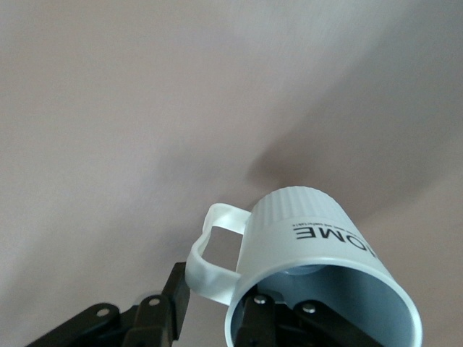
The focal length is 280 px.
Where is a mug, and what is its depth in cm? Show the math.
Location: (304, 252)
Opposite edges: (186, 266), (383, 266)
Apparent span = 383 - 186 = 197 px
Real span ≈ 9.0 cm
Distance = focal length × real span / apparent span = 280 × 9.0 / 197 = 12.8 cm
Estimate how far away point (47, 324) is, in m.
0.324
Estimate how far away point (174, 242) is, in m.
0.264
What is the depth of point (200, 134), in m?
0.233
